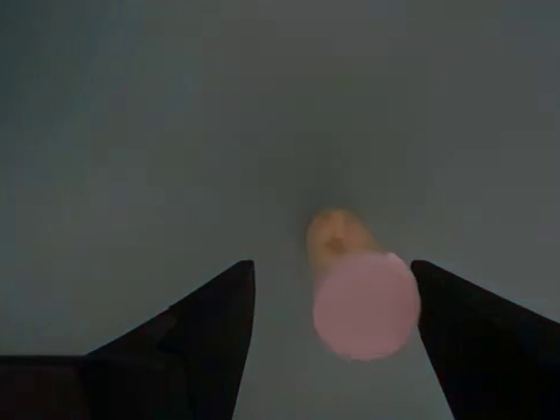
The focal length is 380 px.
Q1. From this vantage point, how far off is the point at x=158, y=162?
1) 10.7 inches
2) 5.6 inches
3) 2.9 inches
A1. 2)

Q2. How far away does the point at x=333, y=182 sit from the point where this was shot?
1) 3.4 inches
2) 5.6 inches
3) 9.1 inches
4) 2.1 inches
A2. 2)

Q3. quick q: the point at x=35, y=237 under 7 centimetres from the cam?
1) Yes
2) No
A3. 2)

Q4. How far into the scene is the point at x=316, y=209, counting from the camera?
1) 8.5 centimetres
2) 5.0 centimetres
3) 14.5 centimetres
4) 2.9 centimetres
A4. 3)

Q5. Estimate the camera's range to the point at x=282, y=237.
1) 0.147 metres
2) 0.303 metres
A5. 1)

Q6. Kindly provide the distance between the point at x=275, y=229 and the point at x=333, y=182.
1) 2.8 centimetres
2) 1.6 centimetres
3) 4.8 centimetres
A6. 1)

